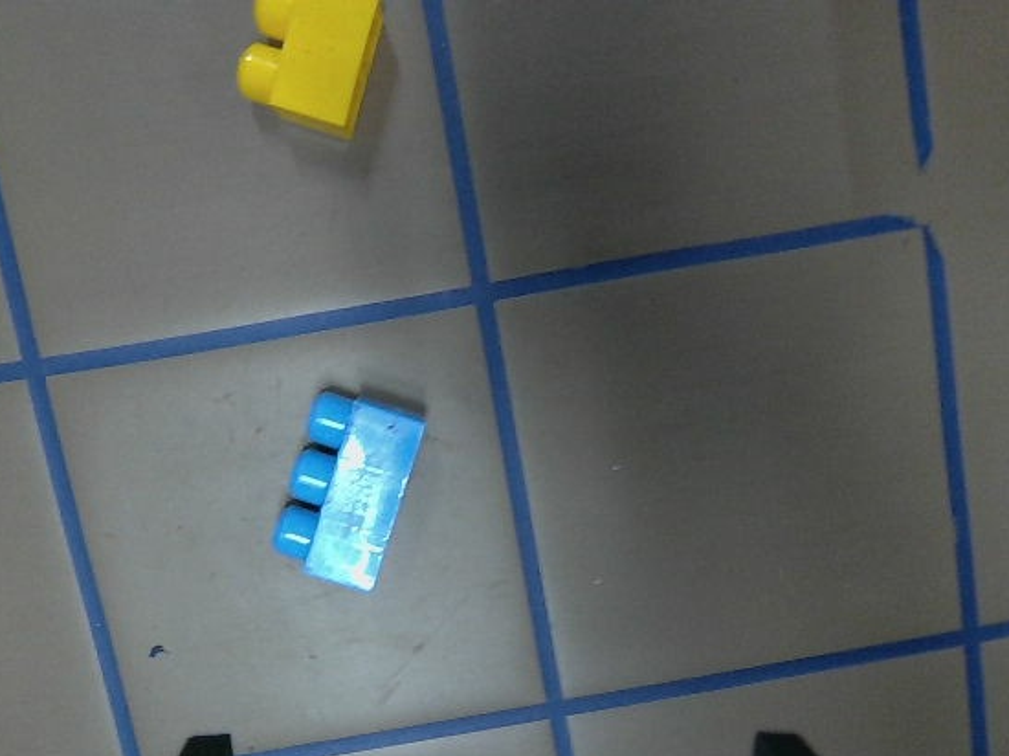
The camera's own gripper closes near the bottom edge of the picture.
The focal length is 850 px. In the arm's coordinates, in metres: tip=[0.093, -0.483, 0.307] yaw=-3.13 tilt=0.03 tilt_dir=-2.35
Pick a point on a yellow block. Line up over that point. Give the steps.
Yellow block: pixel (310, 77)
Where the gripper would land: (447, 499)
Error right in the image ~ -0.062 m
Error up in the image ~ 0.208 m
Image right, in the arm's axes = (cos(yaw), sin(yaw)) = (cos(-3.13), sin(-3.13)) = (-1.000, -0.012)
Image up, in the arm's axes = (-sin(yaw), cos(yaw)) = (0.012, -1.000)
Move = error right * image right + error up * image up = -0.062 * (-1.000, -0.012) + 0.208 * (0.012, -1.000) = (0.064, -0.207) m
Goal = tip + move = (0.093, -0.483) + (0.064, -0.207) = (0.157, -0.690) m
Distance to move = sqrt(0.064**2 + (-0.207)**2) = 0.217 m
Lined up already (within 0.02 m)? 0.217 >= 0.02, so no
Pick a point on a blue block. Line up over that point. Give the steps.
Blue block: pixel (356, 481)
Where the gripper would land: (447, 499)
Error right in the image ~ -0.046 m
Error up in the image ~ 0.016 m
Image right, in the arm's axes = (cos(yaw), sin(yaw)) = (cos(-3.13), sin(-3.13)) = (-1.000, -0.012)
Image up, in the arm's axes = (-sin(yaw), cos(yaw)) = (0.012, -1.000)
Move = error right * image right + error up * image up = -0.046 * (-1.000, -0.012) + 0.016 * (0.012, -1.000) = (0.046, -0.015) m
Goal = tip + move = (0.093, -0.483) + (0.046, -0.015) = (0.139, -0.498) m
Distance to move = sqrt(0.046**2 + (-0.015)**2) = 0.048 m
Lined up already (within 0.02 m)? 0.048 >= 0.02, so no
